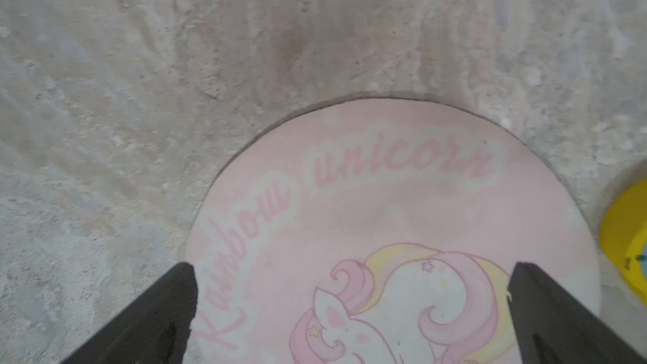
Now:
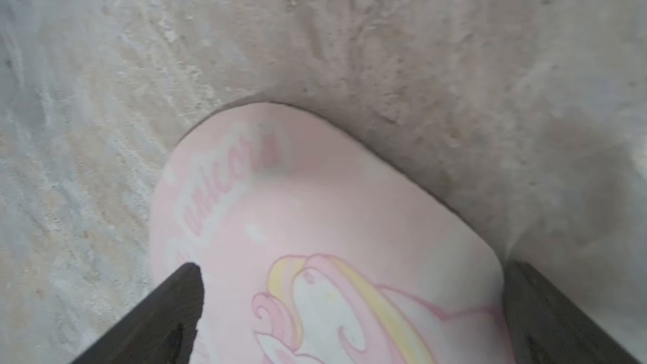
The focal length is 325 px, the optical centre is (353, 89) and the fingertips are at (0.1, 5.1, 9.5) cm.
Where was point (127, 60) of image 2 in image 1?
out of view
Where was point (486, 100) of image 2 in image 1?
[276, 77]
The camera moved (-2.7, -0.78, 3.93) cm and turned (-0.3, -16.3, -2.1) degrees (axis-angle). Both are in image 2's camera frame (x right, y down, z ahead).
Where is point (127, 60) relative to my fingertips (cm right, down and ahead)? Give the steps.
Match in image 1: out of view, so can't triangulate
Depth by eye ≈ 12.5 cm
Right of the camera = (x − centre x) × depth ÷ focal length = (127 − 353) × 12.5 ÷ 325 = -8.7 cm
Down from the camera = (y − centre y) × depth ÷ focal length = (60 − 89) × 12.5 ÷ 325 = -1.1 cm
Offset = (right, down, depth) − fingertips = (-8.7, -1.1, 12.5) − (0.1, 5.1, 9.5) = (-8.8, -6.2, 3.0) cm
Would the fingertips close on that exact spot? no
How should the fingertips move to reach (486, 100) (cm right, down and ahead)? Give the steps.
Match in image 1: (276, 77)
Lens distortion: small
Without the rotation = (276, 77) rotated by (0.3, 16.3, 2.1) degrees = (370, 75)
Shift in x = 370 − 486 = -116 px
Pixels from centre = 370 − 353 = 17 px
Depth = (focal length × move right − pixels from centre × move ahead) ÷ shift = (325 × (-2.7) − 17 × 3.93) ÷ (-116) = (-877.5 − 66.81) ÷ (-116) = -944.31 ÷ (-116) = 8.1 cm
Right of the camera = (x − centre x) × depth ÷ focal length = (486 − 353) × 8.1 ÷ 325 = 3.3 cm
Down from the camera = (y − centre y) × depth ÷ focal length = (100 − 89) × 8.1 ÷ 325 = 0.3 cm
Offset = (right, down, depth) − fingertips = (3.3, 0.3, 8.1) − (0.1, 5.1, 9.5) = (3.2, -4.8, -1.4) cm
Would the fingertips close on that exact spot? no
